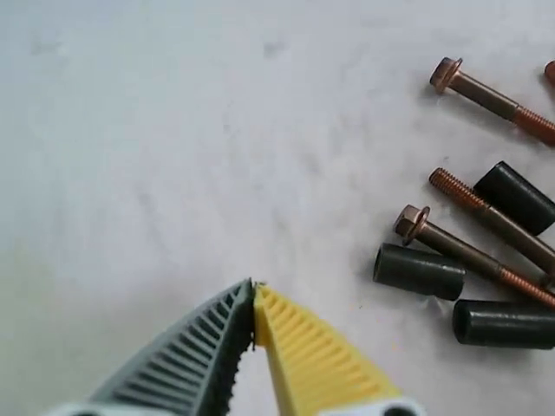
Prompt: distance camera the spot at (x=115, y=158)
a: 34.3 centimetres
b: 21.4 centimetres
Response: b

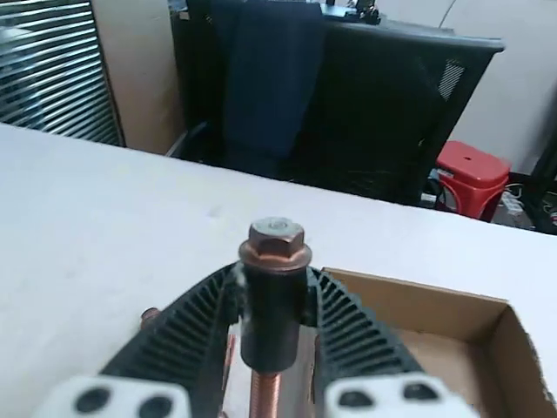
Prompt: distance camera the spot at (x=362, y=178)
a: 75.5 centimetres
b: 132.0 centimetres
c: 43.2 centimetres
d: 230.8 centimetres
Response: a

